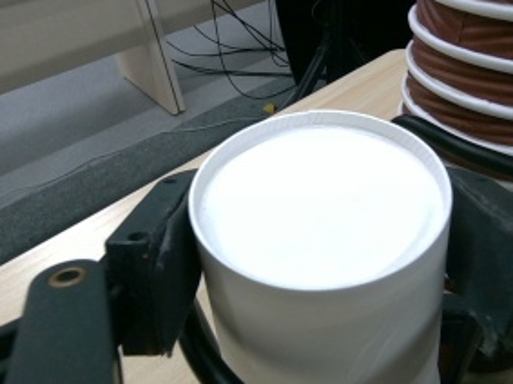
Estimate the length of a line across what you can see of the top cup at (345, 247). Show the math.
Actual span ≈ 4.8 cm
Opposite edges: (198, 247), (445, 247)
Span in pixels = 445 - 198 = 247 px
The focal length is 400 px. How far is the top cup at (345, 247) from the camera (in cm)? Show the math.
Depth = focal length × actual span / span in pixels = 400 × 4.8 / 247 = 7.8 cm
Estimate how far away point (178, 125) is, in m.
1.595
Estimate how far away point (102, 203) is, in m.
1.289
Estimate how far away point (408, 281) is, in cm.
7.1
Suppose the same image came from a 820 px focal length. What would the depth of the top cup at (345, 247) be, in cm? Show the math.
Depth = focal length × actual span / span in pixels = 820 × 4.8 / 247 = 15.9 cm
